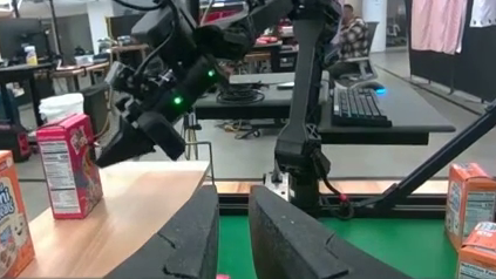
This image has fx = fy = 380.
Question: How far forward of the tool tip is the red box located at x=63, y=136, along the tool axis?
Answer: about 331 mm

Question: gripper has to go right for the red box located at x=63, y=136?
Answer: no

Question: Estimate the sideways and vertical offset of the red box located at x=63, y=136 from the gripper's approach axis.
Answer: left: 174 mm / down: 102 mm

